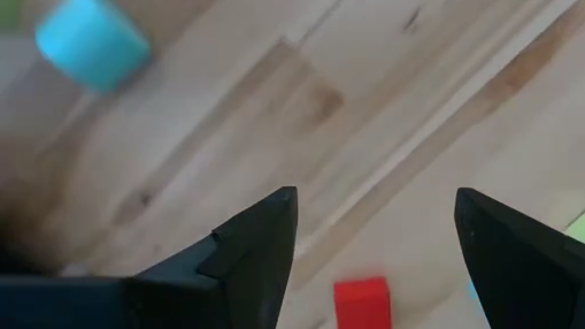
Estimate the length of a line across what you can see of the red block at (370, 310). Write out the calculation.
Actual size ≈ 3.2 cm
Endpoints: (336, 312), (391, 310)
Size in the image = sqrt((391 - 336)^2 + (312 - 310)^2) = 55 px
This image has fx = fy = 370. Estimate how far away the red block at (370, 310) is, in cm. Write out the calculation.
Depth = focal length * actual size / size in the image = 370 * 3.2 / 55 = 21.5 cm
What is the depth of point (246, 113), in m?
0.180
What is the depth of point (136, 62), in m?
0.163
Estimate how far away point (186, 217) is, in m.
0.191
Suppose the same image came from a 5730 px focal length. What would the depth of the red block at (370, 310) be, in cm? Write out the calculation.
Depth = focal length * actual size / size in the image = 5730 * 3.2 / 55 = 333.4 cm
